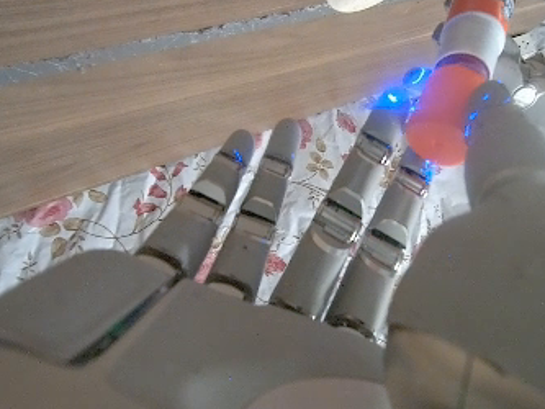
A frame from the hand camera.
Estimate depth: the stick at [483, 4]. 5.8in
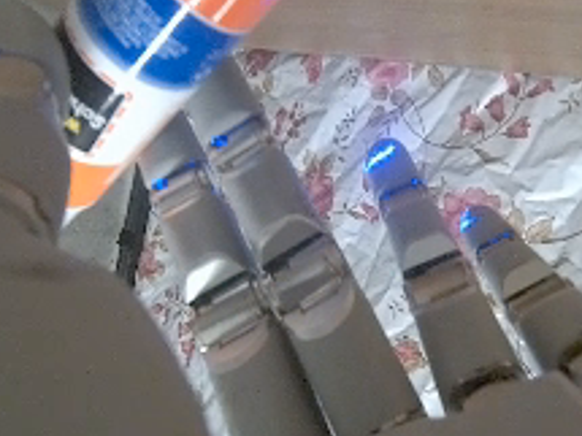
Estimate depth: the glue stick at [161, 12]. 4.3in
